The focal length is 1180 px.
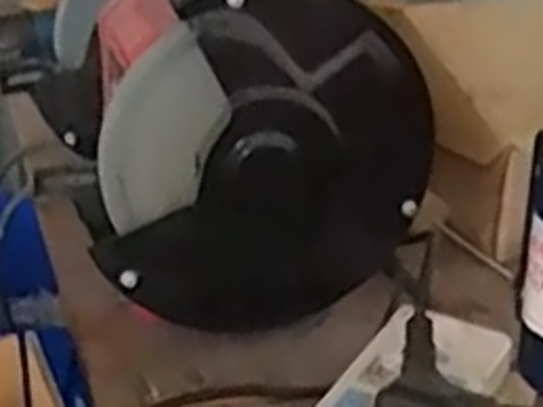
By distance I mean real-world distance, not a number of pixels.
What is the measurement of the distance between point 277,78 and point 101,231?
0.500 ft

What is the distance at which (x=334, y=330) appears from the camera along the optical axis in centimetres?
78.5

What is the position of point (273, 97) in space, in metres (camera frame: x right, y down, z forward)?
(0.001, -0.063, 0.707)

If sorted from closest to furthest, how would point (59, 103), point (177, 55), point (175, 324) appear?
point (177, 55), point (175, 324), point (59, 103)

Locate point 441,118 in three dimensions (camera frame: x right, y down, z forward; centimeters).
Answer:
(13.2, -6.6, 92.5)

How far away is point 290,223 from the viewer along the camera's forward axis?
2.474ft

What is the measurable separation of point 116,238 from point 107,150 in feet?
0.177

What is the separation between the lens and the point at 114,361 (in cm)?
74.8

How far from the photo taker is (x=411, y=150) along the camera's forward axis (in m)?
0.758

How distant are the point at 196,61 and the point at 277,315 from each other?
189 mm

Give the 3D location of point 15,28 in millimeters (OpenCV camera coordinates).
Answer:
(-296, -203, 1367)

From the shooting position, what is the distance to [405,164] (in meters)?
0.763

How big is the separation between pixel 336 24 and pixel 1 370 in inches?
12.09

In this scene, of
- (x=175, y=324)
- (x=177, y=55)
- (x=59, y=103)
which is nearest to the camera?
(x=177, y=55)

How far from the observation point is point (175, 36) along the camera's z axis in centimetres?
69.2

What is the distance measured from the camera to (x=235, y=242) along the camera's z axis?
2.457ft

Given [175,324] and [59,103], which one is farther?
[59,103]

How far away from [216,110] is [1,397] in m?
0.241

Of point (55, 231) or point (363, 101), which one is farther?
point (55, 231)

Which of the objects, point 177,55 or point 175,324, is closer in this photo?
point 177,55

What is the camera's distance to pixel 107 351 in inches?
29.55

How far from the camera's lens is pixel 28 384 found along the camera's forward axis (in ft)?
2.545

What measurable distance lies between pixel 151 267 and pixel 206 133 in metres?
0.093
